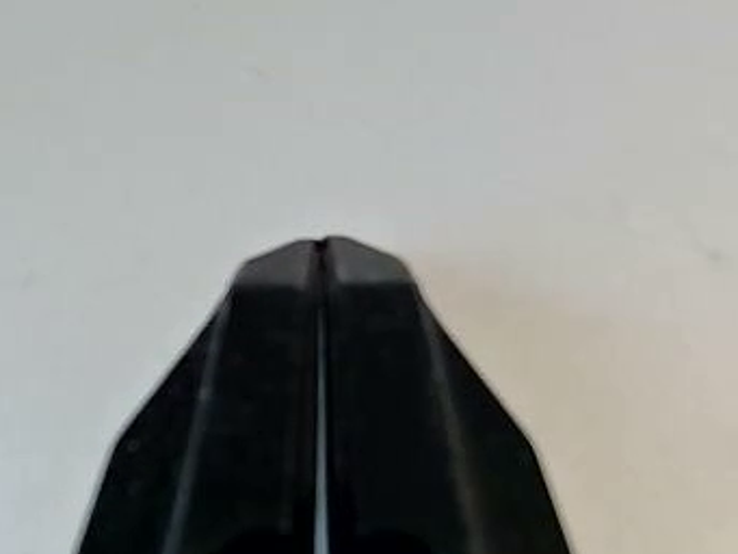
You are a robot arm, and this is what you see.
From where this photo was taken, how far away is the point at (x=178, y=221)? 11.6 centimetres.
From where this photo was taken, how far away is the point at (x=143, y=457)? 6.2 centimetres.
From where this photo was taken, how far away is the point at (x=187, y=373)? 6.8 centimetres.
From where this photo was taken, how far away is the point at (x=379, y=128)? 12.1 centimetres.
